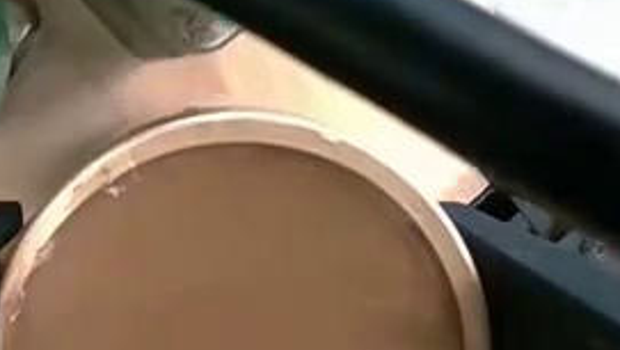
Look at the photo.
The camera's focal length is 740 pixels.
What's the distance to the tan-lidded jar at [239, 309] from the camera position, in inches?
The depth is 3.5 inches.
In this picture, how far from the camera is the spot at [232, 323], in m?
It's 0.088 meters away.
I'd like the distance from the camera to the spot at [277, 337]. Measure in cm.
Somewhere near 8.9 centimeters.
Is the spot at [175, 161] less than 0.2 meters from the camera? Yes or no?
yes
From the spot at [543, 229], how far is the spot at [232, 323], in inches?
approx 7.2 inches
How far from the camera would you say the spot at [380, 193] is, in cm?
9.1 centimeters, roughly.
